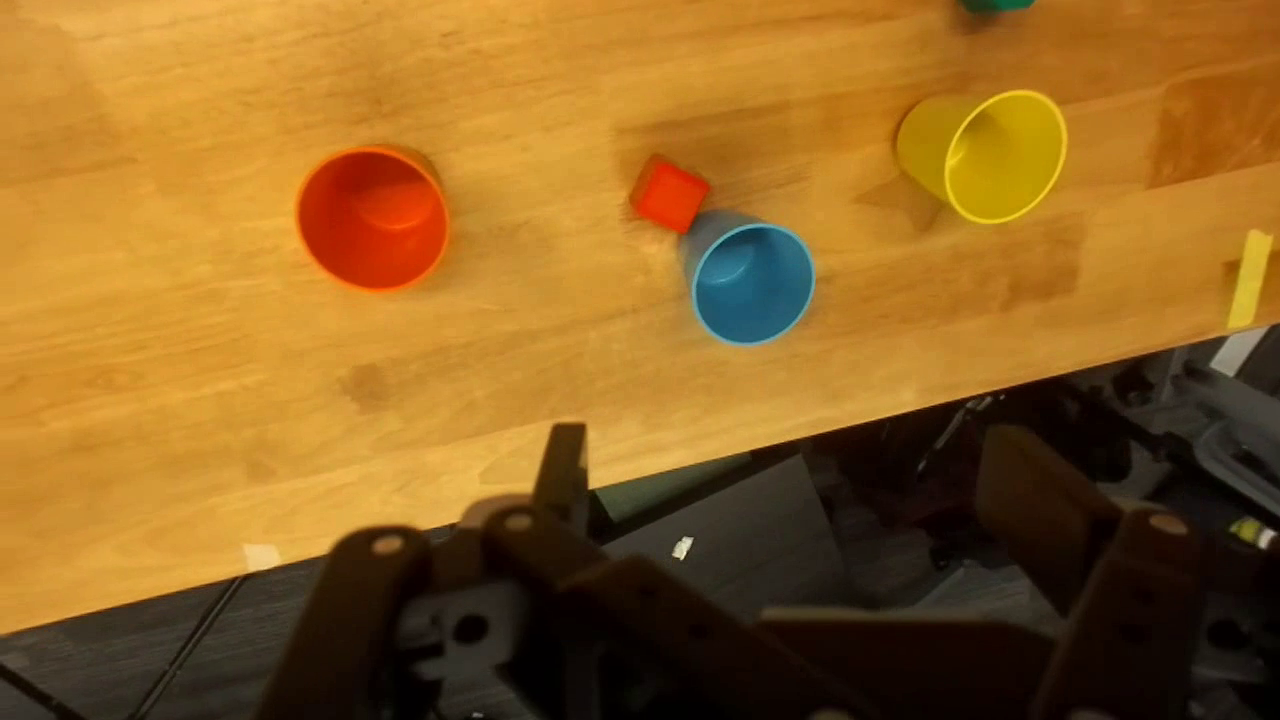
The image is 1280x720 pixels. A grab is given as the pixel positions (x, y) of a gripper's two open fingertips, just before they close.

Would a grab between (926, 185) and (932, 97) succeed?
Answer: No

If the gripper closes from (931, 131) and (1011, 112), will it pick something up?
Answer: No

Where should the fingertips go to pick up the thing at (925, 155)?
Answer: [[890, 129], [966, 155]]

